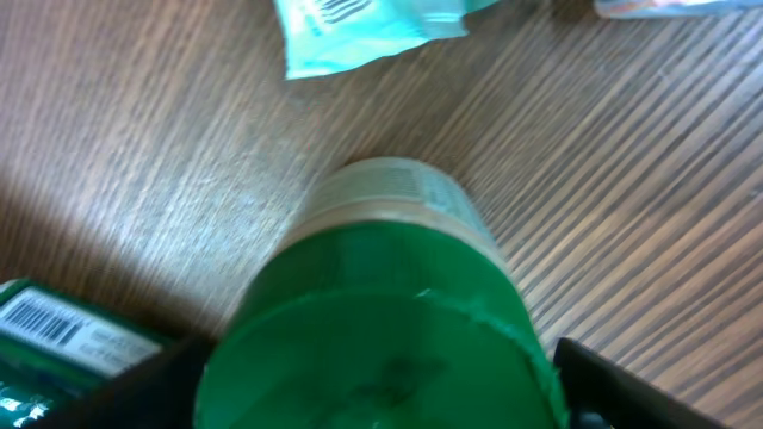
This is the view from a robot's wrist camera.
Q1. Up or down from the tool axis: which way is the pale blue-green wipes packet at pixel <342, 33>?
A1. In the gripper's own frame, the vertical direction toward the pale blue-green wipes packet at pixel <342, 33> is up.

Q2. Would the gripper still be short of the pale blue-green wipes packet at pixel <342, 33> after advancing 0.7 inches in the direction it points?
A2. yes

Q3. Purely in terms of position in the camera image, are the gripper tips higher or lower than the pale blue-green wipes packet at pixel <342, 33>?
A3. In the camera image, the gripper tips appear lower than the pale blue-green wipes packet at pixel <342, 33>.

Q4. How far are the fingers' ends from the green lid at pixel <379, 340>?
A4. Around 0.040 meters to the green lid at pixel <379, 340>.

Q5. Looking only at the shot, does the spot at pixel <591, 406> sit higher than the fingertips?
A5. No.

